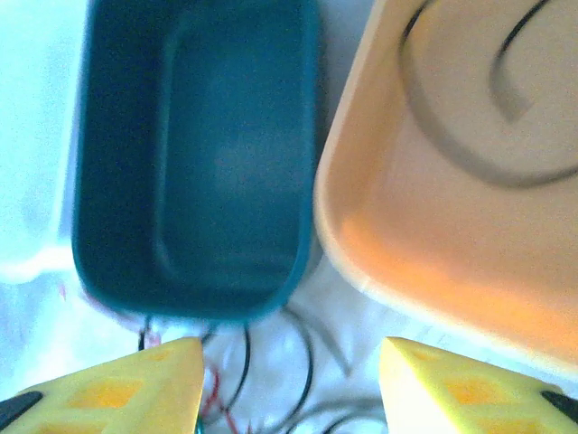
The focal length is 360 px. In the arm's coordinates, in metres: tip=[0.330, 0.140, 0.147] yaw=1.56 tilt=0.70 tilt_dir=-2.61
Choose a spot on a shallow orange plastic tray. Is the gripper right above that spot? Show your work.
Shallow orange plastic tray: at (446, 194)
Spot straight below the gripper: (378, 306)
Error right in the image ~ 0.042 m
Error up in the image ~ 0.063 m
Image right, in the arm's axes = (cos(yaw), sin(yaw)) = (cos(1.56), sin(1.56)) = (0.011, 1.000)
Image up, in the arm's axes = (-sin(yaw), cos(yaw)) = (-1.000, 0.011)
Move = error right * image right + error up * image up = 0.042 * (0.011, 1.000) + 0.063 * (-1.000, 0.011) = (-0.063, 0.043) m
Goal = tip + move = (0.330, 0.140) + (-0.063, 0.043) = (0.267, 0.183) m
Length of the move = sqrt((-0.063)**2 + 0.043**2) = 0.076 m
Lined up (within 0.02 m)? 0.076 >= 0.02, so no
